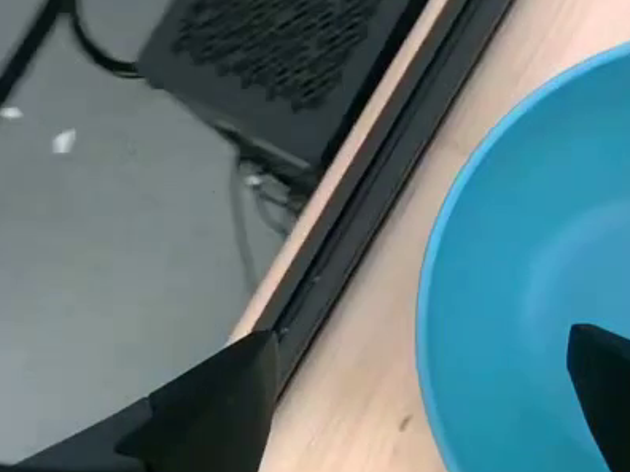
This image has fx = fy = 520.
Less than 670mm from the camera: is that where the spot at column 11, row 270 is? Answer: Nope
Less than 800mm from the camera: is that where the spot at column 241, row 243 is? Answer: Nope
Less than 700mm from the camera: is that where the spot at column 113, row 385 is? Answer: Nope
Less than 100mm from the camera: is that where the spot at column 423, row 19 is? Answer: Nope
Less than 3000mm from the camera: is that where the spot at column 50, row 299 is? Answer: Yep
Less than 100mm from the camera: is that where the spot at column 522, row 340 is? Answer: Nope
